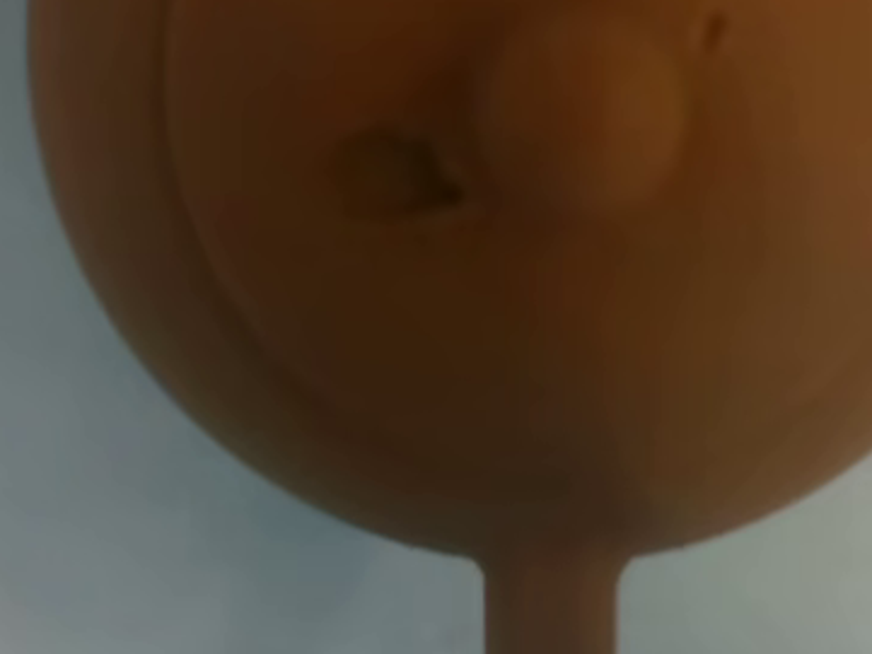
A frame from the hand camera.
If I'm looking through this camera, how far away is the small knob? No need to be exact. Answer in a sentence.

As far as I can tell, the small knob is 102mm from the camera.

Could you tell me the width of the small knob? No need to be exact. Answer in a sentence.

The estimated width of the small knob is 15mm.

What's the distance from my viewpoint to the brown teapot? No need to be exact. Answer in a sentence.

In camera coordinates, the brown teapot has a depth of 103mm.

